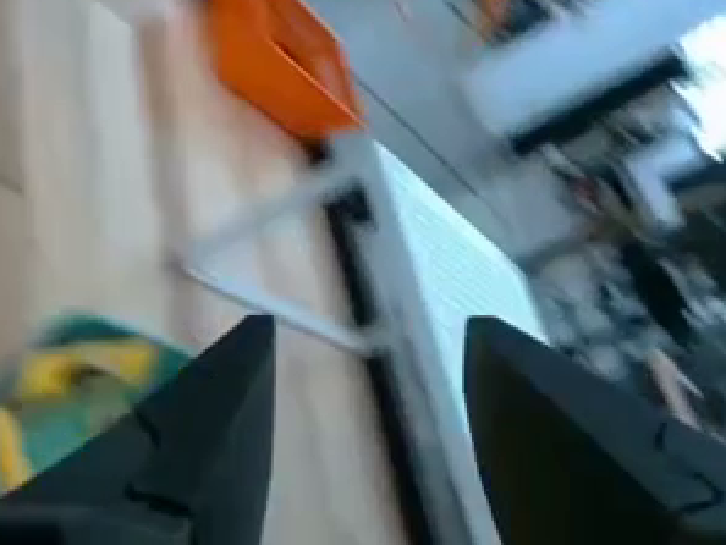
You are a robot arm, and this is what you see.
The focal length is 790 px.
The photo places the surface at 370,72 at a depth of 432 centimetres.
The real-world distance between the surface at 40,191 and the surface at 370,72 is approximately 409 centimetres.
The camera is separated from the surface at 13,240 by 34 centimetres.
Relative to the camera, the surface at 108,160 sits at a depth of 44 centimetres.
